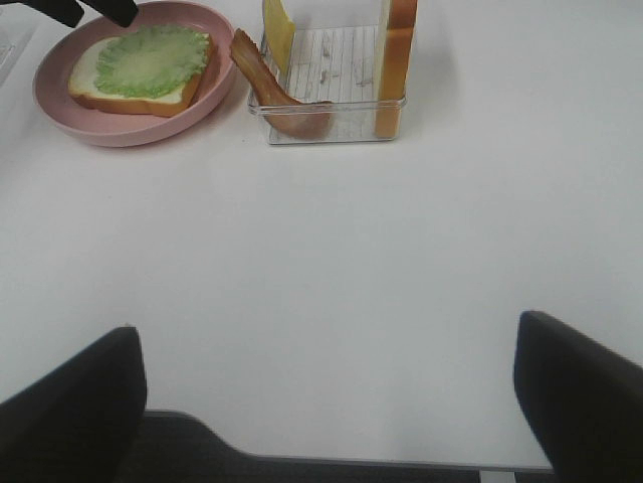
Input: Which direction should the gripper move sideways to give the bread slice located at (166, 106) a wide berth?
[a] left
[b] right
Output: b
Input: Would moving right or moving left take the gripper toward the pink plate located at (96, 128)?
[a] right
[b] left
Output: b
